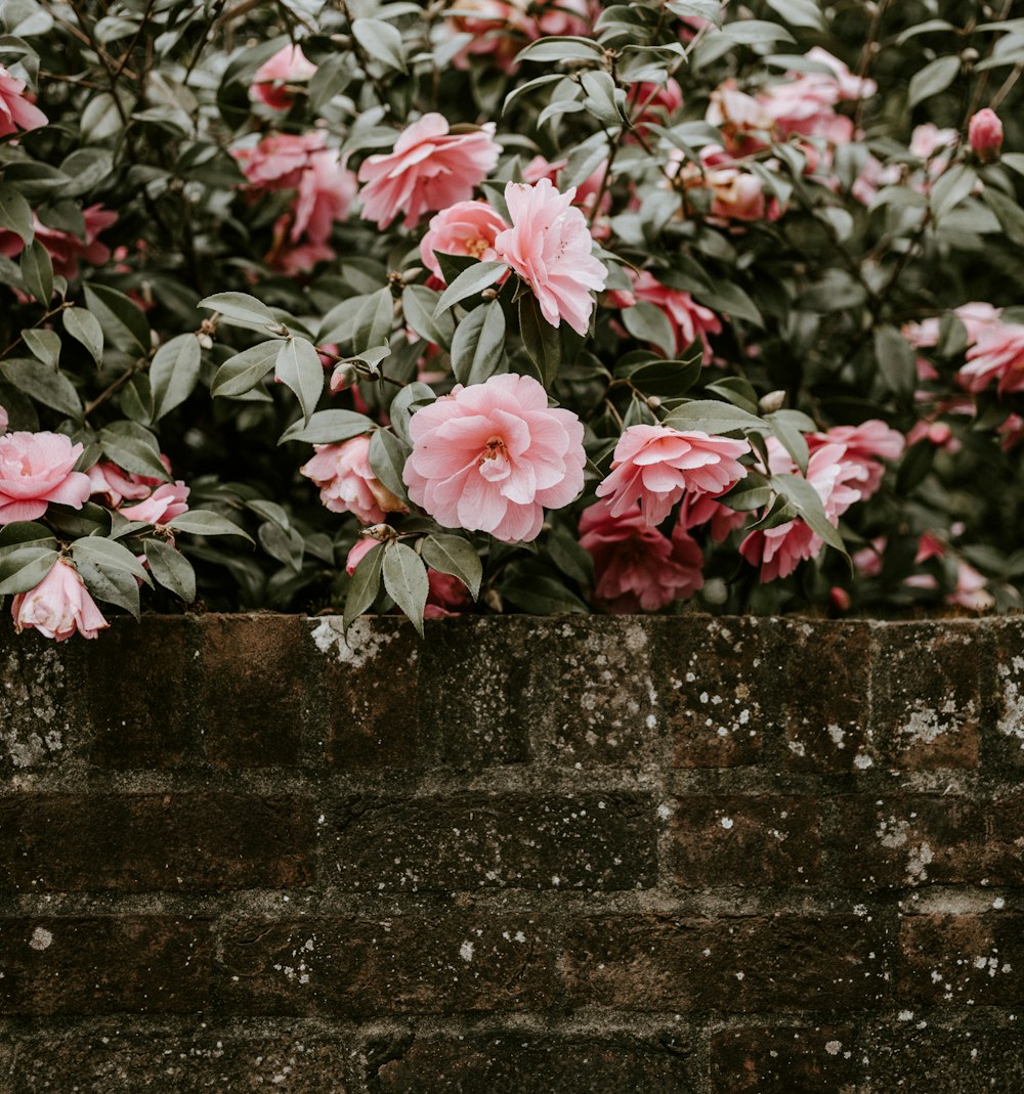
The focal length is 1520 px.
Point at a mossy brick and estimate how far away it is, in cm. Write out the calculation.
Position in the image: (386, 964)
Endpoints: (218, 970), (553, 964)
Size in the image = sqrt((553 - 218)**2 + (970 - 964)**2) = 335 px
Physical size ~ 21.8 cm
Distance = focal length * physical size / size in the image = 1520 * 21.8 / 335 = 98.9 cm
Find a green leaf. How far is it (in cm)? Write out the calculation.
Position in the image: (713, 418)
Endpoints: (668, 414), (767, 423)
Size in the image = sqrt((767 - 668)**2 + (423 - 414)**2) = 99 px
Physical size ~ 6.3 cm
Distance = focal length * physical size / size in the image = 1520 * 6.3 / 99 = 96.7 cm
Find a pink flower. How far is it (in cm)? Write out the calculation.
Position in the image: (494, 458)
Endpoints: (407, 467), (582, 447)
Size in the image = sqrt((582 - 407)**2 + (467 - 447)**2) = 176 px
Physical size ~ 10.7 cm
Distance = focal length * physical size / size in the image = 1520 * 10.7 / 176 = 92.4 cm
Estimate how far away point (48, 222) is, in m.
1.12
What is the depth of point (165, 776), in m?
0.98
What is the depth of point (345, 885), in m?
0.99
